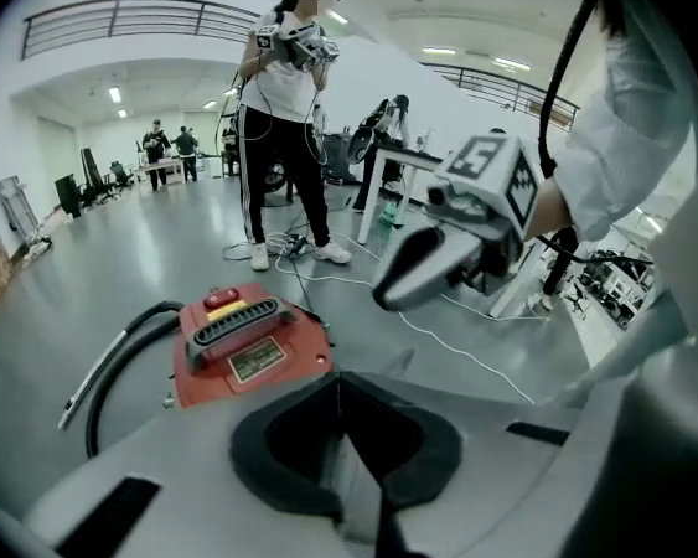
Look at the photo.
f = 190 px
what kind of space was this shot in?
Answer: It's a large, bright indoor workspace with white walls and a smooth grey floor.
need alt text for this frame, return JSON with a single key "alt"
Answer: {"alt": "Fisheye view from a gripper showing a red machine with a black hose, another marker-covered gripper, and people in the background"}
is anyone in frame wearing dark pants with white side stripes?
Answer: Yes, the person standing near the middle is wearing them.
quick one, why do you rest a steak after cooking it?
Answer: So it keeps more of its juices
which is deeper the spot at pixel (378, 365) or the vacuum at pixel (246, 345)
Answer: Looks like the spot at pixel (378, 365).
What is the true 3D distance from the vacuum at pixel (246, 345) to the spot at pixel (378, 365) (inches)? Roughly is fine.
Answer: 25 in or so.
